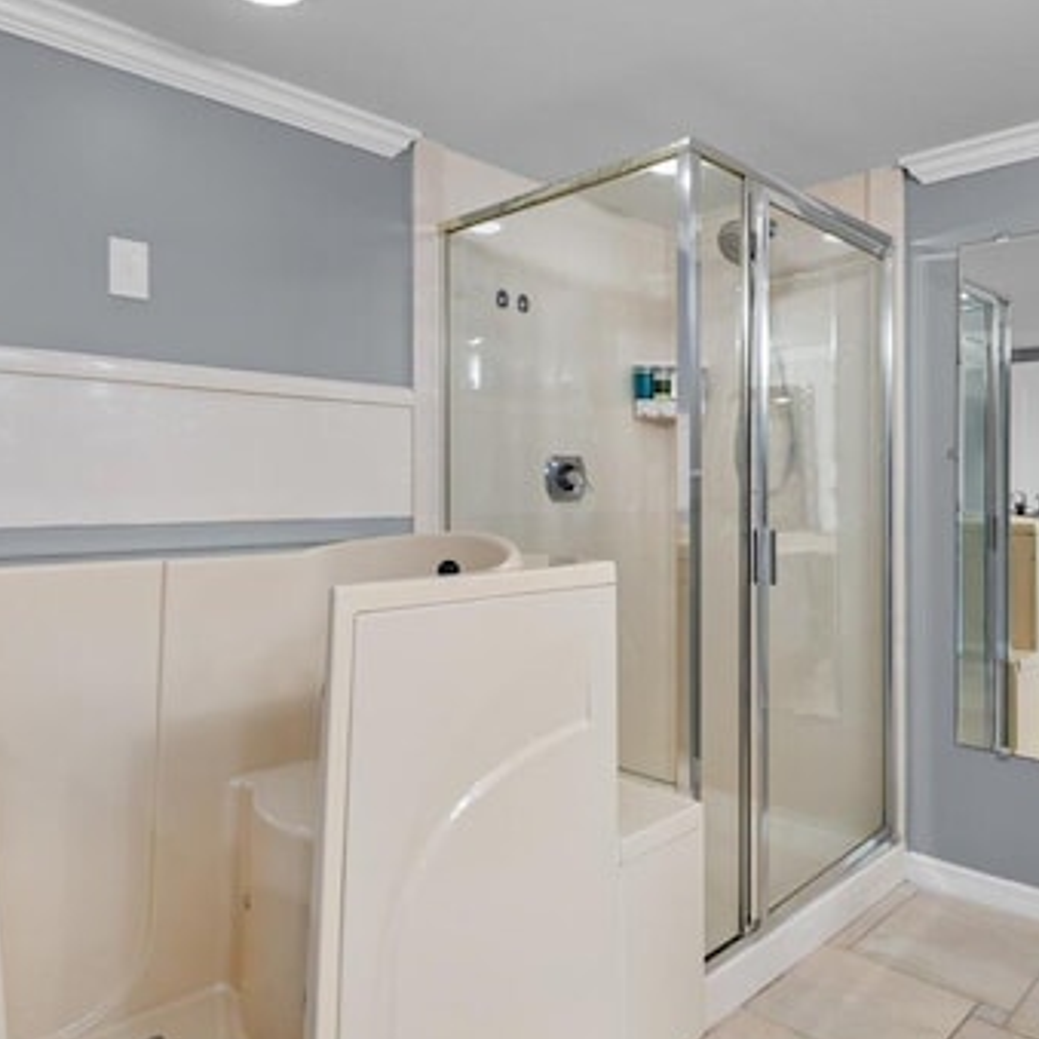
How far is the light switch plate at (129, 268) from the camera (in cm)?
187.4
